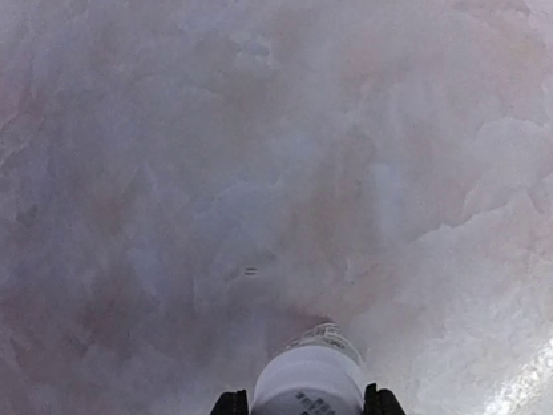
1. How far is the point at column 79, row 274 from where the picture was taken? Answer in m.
Roughly 0.159 m.
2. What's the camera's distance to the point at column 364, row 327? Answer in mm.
Approximately 140 mm.
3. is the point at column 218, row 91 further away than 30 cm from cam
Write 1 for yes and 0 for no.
0
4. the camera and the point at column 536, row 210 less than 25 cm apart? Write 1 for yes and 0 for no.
1
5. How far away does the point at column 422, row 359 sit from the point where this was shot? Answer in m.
Looks like 0.137 m.
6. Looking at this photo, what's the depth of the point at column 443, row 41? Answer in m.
0.135 m or so.
